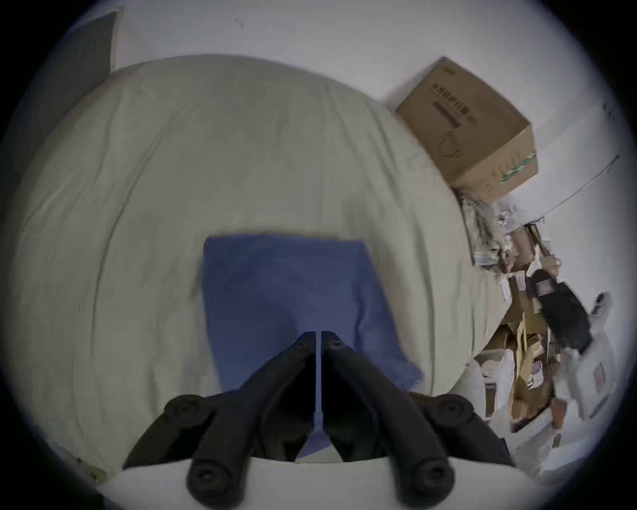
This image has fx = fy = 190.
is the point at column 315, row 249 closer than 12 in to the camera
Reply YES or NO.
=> YES
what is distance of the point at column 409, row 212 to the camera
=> 37.0 cm
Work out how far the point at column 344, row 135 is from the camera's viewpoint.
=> 38.4 cm
